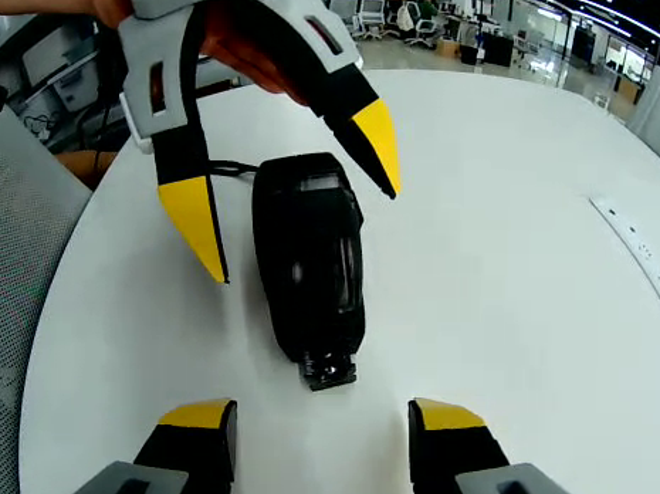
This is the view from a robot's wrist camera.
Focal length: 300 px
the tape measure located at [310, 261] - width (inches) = 1.7
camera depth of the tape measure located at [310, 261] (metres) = 0.121
